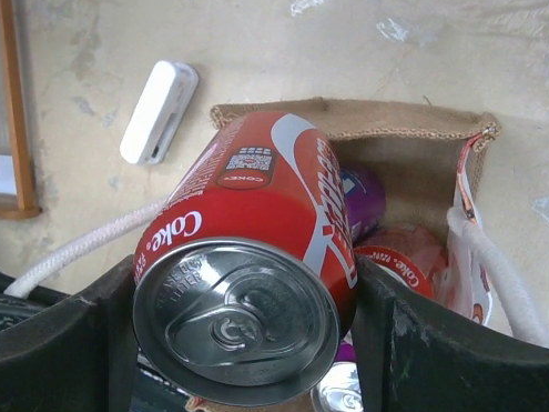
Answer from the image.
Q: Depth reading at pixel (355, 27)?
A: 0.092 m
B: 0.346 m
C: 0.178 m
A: B: 0.346 m
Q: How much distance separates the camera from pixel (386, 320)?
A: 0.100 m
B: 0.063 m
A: A: 0.100 m
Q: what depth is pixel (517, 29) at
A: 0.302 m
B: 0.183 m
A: A: 0.302 m
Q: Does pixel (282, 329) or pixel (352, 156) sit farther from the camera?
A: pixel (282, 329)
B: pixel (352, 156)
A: B: pixel (352, 156)
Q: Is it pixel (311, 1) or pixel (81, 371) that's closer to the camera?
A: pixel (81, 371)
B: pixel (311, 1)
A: A: pixel (81, 371)
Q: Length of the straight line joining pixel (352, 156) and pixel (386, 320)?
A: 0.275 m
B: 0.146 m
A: A: 0.275 m
